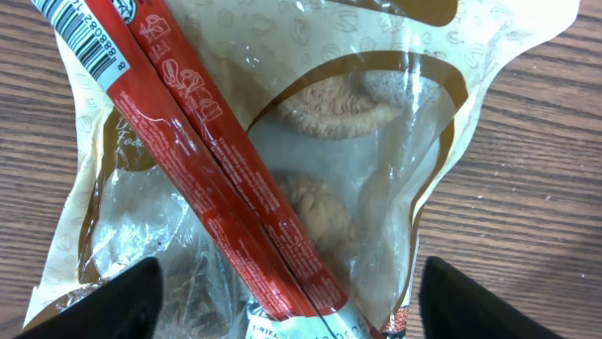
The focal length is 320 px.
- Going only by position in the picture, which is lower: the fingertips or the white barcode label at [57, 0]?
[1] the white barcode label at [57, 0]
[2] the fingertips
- [2]
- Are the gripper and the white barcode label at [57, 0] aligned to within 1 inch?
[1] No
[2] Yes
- [1]
